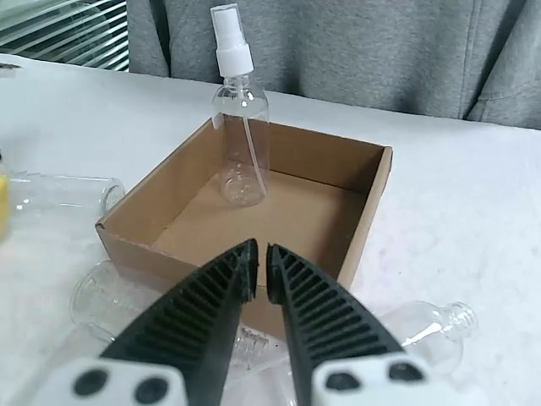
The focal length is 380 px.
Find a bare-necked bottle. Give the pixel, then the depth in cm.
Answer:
(426,327), 23.1 cm

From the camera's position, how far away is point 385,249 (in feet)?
0.906

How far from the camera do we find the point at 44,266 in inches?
10.56

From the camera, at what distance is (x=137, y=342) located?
9.0 cm

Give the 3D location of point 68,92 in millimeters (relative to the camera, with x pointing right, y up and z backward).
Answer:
(-261, 137, -476)

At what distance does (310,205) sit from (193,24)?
0.955ft

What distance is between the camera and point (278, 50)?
0.429 m

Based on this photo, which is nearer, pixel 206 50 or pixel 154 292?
pixel 154 292

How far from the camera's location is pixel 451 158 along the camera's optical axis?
357mm

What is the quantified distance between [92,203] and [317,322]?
28.0cm

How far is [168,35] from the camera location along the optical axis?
0.503 metres

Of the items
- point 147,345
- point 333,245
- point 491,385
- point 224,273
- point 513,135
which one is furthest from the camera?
point 513,135

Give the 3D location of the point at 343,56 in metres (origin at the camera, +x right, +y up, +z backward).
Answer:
(0.067, 0.152, -0.395)

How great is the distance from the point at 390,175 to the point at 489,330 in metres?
0.153

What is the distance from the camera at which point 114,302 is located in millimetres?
246

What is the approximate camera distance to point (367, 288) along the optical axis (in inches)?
9.89

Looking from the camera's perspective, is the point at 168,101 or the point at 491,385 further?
the point at 168,101

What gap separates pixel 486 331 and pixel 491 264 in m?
0.056
